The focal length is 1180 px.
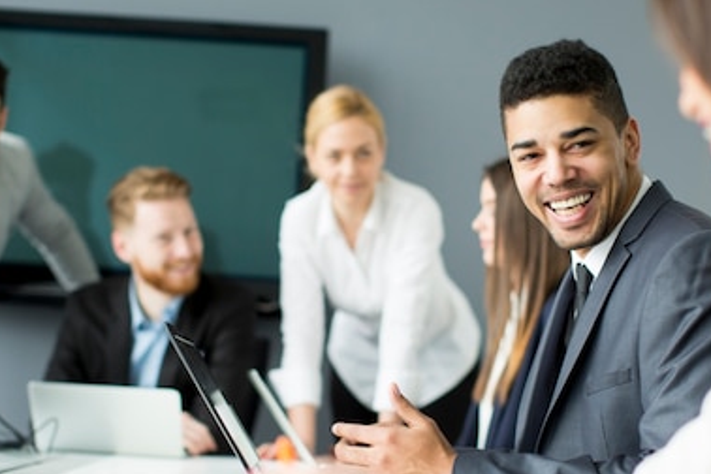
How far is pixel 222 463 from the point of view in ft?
8.98

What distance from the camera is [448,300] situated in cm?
379

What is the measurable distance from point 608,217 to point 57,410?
144cm

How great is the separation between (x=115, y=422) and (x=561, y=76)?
4.53ft

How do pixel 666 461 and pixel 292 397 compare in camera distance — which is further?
pixel 292 397

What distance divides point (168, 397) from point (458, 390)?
1263 mm

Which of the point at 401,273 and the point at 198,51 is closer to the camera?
the point at 401,273

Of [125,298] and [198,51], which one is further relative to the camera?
[198,51]

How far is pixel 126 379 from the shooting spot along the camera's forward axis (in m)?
3.35

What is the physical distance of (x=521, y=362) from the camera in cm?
246

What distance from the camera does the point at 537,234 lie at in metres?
2.73

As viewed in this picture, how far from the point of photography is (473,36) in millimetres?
4363

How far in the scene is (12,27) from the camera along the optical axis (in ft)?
14.1

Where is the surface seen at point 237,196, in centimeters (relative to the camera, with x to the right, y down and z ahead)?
(-42, -14, 424)

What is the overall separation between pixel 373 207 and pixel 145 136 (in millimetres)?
1114

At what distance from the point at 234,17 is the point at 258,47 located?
226 mm

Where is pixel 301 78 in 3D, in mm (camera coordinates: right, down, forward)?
(-190, -564, 4227)

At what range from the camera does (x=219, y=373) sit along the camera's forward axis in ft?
11.0

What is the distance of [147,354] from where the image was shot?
11.1 feet

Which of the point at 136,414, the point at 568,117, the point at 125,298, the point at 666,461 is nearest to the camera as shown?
the point at 666,461

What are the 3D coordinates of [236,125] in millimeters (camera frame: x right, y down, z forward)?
(-427, -400, 4254)

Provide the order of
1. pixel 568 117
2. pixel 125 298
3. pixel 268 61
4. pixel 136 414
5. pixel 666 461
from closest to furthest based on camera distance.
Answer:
pixel 666 461 < pixel 568 117 < pixel 136 414 < pixel 125 298 < pixel 268 61

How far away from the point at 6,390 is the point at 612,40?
101 inches
